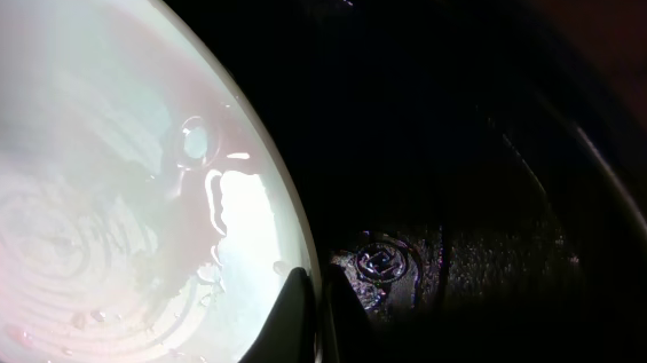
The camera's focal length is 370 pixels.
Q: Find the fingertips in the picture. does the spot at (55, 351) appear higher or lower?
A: lower
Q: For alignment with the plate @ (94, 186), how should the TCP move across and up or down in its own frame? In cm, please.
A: 6.0 left / 2.1 up
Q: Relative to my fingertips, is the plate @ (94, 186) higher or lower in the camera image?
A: higher
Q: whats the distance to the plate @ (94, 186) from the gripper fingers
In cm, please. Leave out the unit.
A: 6.7
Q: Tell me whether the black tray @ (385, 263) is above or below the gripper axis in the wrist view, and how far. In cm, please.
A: 0.3 up
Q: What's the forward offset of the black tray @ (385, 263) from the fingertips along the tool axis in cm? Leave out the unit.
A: 0.9
